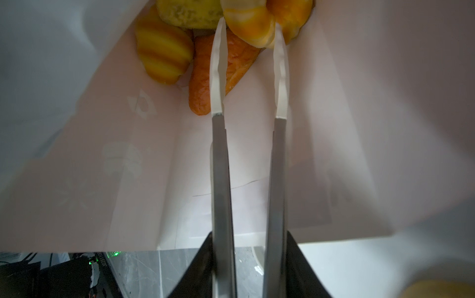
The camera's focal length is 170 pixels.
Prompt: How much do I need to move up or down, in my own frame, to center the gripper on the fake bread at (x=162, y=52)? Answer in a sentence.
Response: From the hand camera's perspective, the fake bread at (x=162, y=52) is offset from the gripper centerline by 9.0 centimetres up.

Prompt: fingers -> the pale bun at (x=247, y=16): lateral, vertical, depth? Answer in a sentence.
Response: Relative to the gripper's fingertips, the pale bun at (x=247, y=16) is positioned 0.1 centimetres right, 11.0 centimetres up and 7.8 centimetres forward.

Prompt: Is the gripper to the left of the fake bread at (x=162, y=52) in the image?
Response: no

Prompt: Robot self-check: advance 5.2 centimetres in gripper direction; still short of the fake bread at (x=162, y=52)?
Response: yes

